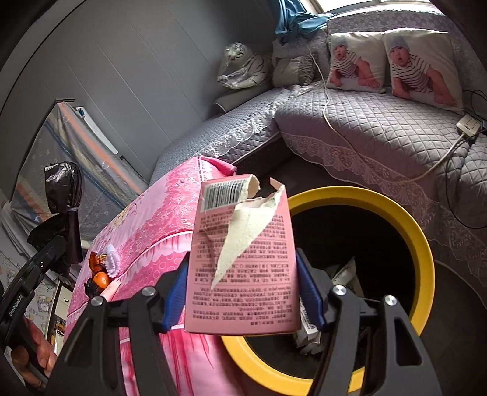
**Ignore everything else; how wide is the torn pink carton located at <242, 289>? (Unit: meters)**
0.059

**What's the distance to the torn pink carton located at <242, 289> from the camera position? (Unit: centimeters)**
8.9

